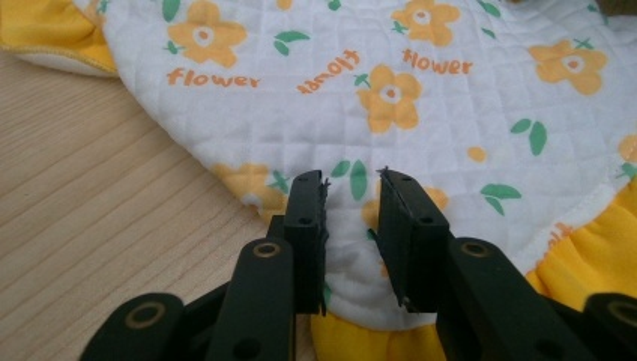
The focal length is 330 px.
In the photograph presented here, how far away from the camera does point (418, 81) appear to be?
13.0cm

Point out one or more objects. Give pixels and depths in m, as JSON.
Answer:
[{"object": "quilted cloth", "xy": [391, 97], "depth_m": 0.126}]

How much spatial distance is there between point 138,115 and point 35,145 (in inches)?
1.50

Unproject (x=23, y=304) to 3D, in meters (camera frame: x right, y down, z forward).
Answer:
(-0.091, 0.038, 0.099)

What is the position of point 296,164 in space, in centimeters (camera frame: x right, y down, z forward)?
(-0.7, -0.5, 10.9)

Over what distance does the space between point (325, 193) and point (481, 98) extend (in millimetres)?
79

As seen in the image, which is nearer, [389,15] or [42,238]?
[42,238]

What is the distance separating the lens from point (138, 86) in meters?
0.12

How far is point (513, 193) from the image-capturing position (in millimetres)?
112

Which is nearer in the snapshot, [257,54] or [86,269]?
[86,269]

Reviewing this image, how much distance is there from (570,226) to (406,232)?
76 mm

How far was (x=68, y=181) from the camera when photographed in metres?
0.12

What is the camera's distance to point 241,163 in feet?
0.36

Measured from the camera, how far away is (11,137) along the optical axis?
12.3cm

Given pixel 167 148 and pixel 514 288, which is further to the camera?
pixel 167 148

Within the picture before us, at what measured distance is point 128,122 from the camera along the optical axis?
129mm

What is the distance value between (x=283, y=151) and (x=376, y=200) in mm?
37

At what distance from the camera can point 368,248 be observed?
89mm
